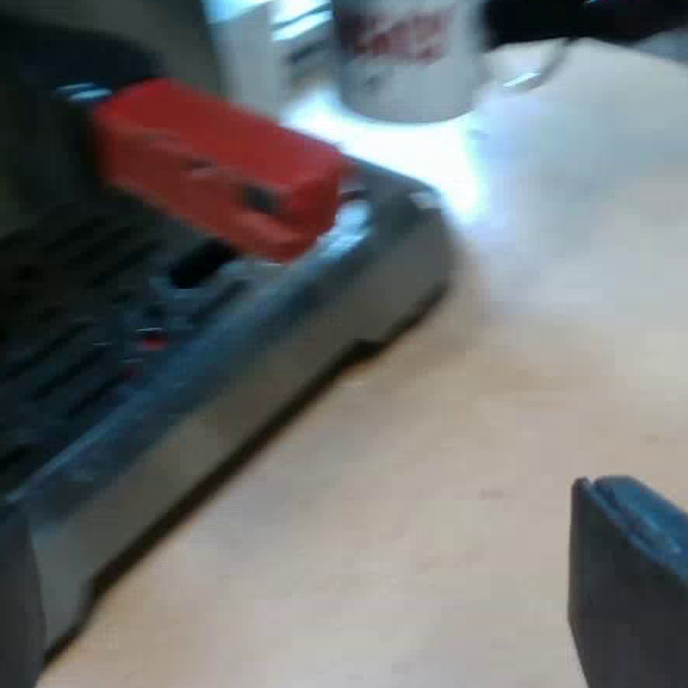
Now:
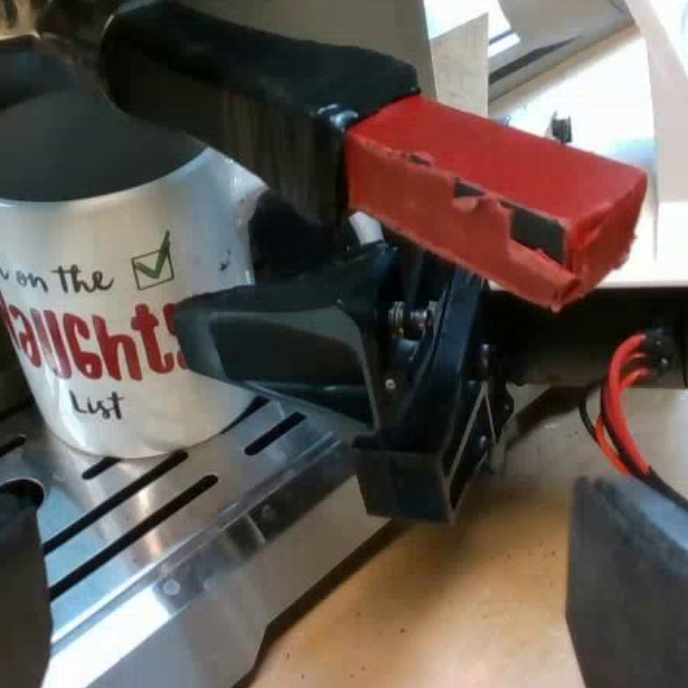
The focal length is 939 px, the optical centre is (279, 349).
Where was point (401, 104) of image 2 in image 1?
[144, 85]
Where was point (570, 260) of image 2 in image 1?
[289, 222]
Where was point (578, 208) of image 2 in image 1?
[289, 179]
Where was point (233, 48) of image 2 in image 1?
out of view
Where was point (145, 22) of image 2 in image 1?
out of view
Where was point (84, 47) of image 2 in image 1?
out of view
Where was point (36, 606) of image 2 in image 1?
on the gripper
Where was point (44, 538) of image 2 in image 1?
out of view
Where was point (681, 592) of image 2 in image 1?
on the gripper
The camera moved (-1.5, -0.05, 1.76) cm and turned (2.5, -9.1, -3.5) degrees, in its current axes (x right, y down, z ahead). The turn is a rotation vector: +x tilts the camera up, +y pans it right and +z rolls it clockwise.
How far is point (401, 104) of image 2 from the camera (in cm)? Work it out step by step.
Match in image 1: (144, 85)
Lens distortion: small
Without the rotation = (144, 85) rotated by (-2.5, 9.1, 3.5) degrees = (309, 128)
Parallax in x = 309 − 401 = -92 px
Pixels from centre = 309 − 279 = 30 px
Depth = (focal length × move right − pixels from centre × move ahead) ÷ parallax = (939 × (-1.5) − 30 × 1.76) ÷ (-92) = (-1408.5 − 52.8) ÷ (-92) = -1461.3 ÷ (-92) = 15.9 cm
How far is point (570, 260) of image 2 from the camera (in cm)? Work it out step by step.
Match in image 1: (289, 222)
Lens distortion: small
Without the rotation = (289, 222) rotated by (-2.5, 9.1, 3.5) degrees = (446, 267)
Parallax in x = 446 − 570 = -124 px
Pixels from centre = 446 − 279 = 167 px
Depth = (focal length × move right − pixels from centre × move ahead) ÷ parallax = (939 × (-1.5) − 167 × 1.76) ÷ (-124) = (-1408.5 − 293.92) ÷ (-124) = -1702.42 ÷ (-124) = 13.7 cm
